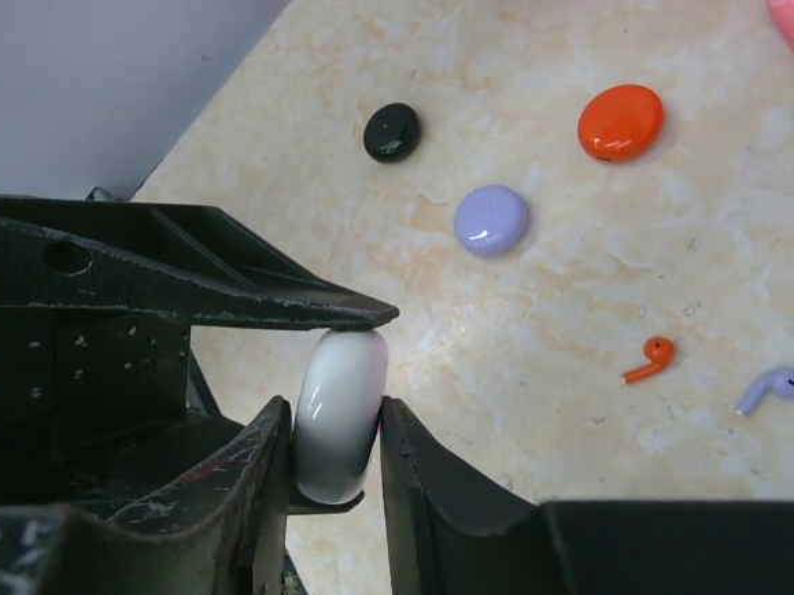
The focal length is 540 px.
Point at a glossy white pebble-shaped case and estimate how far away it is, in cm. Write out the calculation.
Position in the image: (344, 380)
Endpoints: (320, 502), (353, 331)
Apparent size = sqrt((353 - 320)**2 + (502 - 331)**2) = 174 px
Physical size ~ 4.4 cm
Distance from the camera = focal length * physical size / apparent size = 540 * 4.4 / 174 = 13.7 cm
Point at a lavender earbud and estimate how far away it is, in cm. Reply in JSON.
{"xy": [776, 380], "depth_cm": 26.3}
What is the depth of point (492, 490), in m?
0.083
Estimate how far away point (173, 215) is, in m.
0.160
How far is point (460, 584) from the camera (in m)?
0.051
